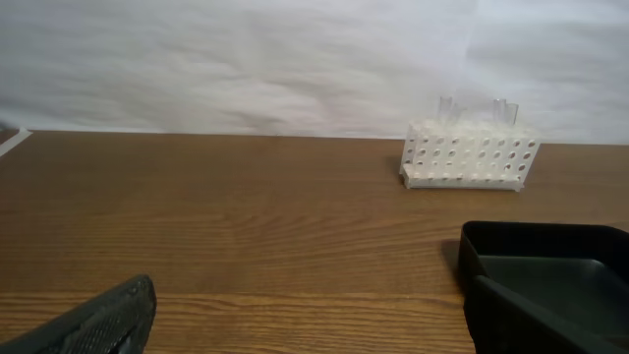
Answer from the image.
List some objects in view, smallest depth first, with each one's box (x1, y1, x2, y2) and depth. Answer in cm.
black plastic bin: [458, 221, 629, 354], 31.9 cm
white test tube rack: [400, 98, 540, 191], 45.3 cm

